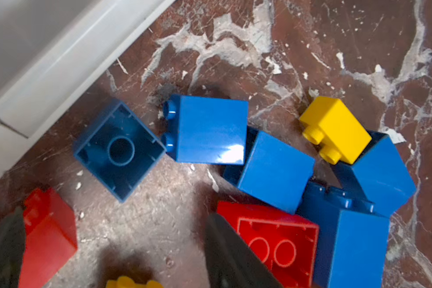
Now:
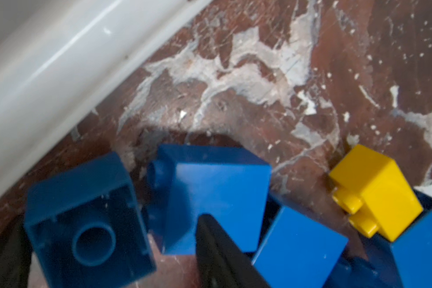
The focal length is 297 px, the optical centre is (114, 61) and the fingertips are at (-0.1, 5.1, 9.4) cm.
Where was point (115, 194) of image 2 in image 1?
[131, 117]
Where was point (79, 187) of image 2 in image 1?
[109, 113]
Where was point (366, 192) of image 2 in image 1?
[323, 123]
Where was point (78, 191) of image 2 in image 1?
[107, 115]
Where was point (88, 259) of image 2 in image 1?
[118, 161]
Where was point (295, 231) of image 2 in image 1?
[271, 150]
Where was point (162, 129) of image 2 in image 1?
[171, 83]
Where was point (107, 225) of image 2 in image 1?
[127, 137]
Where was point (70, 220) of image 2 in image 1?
[104, 137]
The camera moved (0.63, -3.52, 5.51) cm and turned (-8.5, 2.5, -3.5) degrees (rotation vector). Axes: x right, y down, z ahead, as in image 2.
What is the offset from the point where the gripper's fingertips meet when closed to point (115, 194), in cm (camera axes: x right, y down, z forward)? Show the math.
Same point in image 1: (131, 117)
Lens distortion: small
Without the rotation = (131, 117) rotated by (8.5, -2.5, 3.5) degrees = (116, 73)
Shift in y = 73 - 194 = -121 px
Pixels from centre = 73 - 61 = 12 px
Depth = (focal length · move down - pixels from centre · move ahead) / shift = (297 · (-3.52) - 12 · 5.51) / (-121) = (-1045.44 - 66.12) / (-121) = -1111.56 / (-121) = 9.2 cm
Right of the camera ≈ 0.0 cm
Down from the camera ≈ 3.9 cm
Offset = (right, down, depth) - fingertips = (0.0, 3.9, 9.2) - (-0.1, 5.1, 9.4) = (0.1, -1.2, -0.2) cm
Between the fingers? maybe
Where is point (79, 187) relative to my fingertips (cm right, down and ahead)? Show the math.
Same point in image 1: (109, 113)
Lens distortion: small
Without the rotation = (109, 113) rotated by (8.5, -2.5, 3.5) degrees = (94, 68)
Shift in y = 68 - 187 = -119 px
Pixels from centre = 68 - 61 = 7 px
Depth = (focal length · move down - pixels from centre · move ahead) / shift = (297 · (-3.52) - 7 · 5.51) / (-119) = (-1045.44 - 38.57) / (-119) = -1084.01 / (-119) = 9.1 cm
Right of the camera ≈ -1.1 cm
Down from the camera ≈ 3.6 cm
Offset = (right, down, depth) - fingertips = (-1.1, 3.6, 9.1) - (-0.1, 5.1, 9.4) = (-1.0, -1.5, -0.3) cm
Between the fingers? maybe
